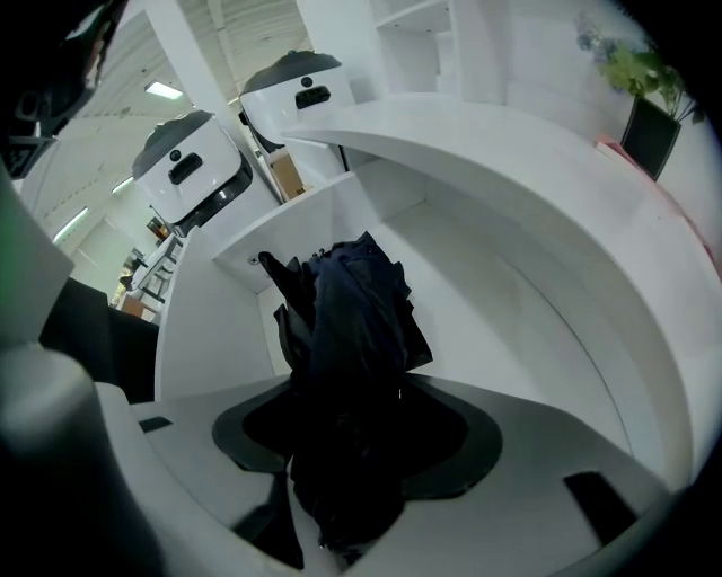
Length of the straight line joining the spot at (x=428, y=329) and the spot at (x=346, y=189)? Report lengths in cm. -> Close to 18.2 centimetres.
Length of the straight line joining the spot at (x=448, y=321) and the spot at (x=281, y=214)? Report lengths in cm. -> Close to 21.3 centimetres.
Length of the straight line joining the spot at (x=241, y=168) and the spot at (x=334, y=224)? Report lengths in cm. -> Close to 64.8 centimetres.
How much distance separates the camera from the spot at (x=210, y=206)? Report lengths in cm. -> Estimated at 46.0 centimetres.
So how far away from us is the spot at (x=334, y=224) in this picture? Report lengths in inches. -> The camera is 8.2 inches from the spot at (x=334, y=224).
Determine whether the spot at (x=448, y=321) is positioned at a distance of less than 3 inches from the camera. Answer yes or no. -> no
